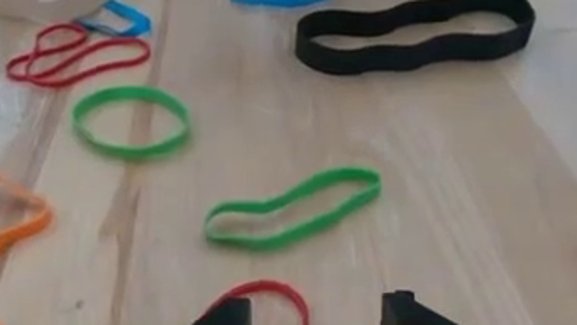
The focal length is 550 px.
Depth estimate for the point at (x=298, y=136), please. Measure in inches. Estimated at 10.6 inches.
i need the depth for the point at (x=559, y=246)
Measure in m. The point at (x=559, y=246) sits about 0.216 meters away.
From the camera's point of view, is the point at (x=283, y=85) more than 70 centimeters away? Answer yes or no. no
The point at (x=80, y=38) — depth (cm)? Roughly 34.5 centimeters from the viewpoint.
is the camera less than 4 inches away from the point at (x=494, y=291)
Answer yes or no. no
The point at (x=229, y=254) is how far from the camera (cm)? About 20.9 centimeters.
